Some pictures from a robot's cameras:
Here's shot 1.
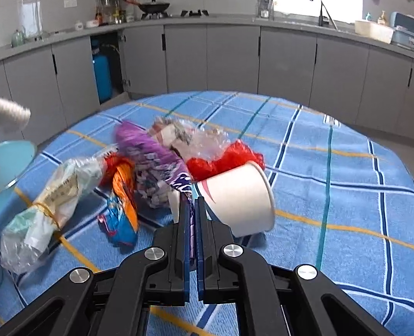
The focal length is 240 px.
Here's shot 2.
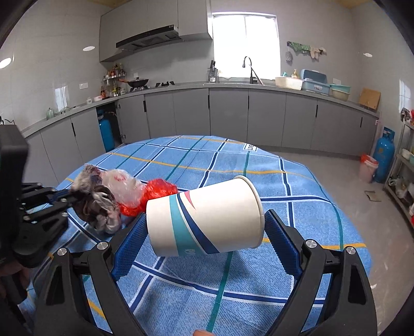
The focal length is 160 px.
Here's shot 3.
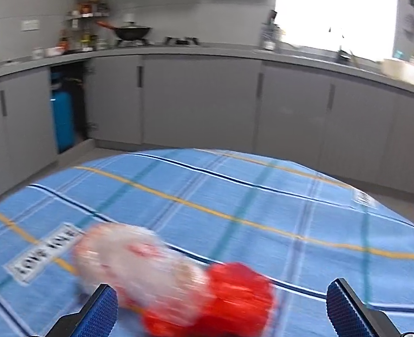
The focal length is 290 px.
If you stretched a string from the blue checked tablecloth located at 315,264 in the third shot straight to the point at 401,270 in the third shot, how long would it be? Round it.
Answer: 10cm
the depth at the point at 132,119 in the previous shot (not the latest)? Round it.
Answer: 192cm
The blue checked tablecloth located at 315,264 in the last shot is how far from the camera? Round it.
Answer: 25cm
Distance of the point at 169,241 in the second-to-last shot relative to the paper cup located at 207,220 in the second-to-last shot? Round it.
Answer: 3cm
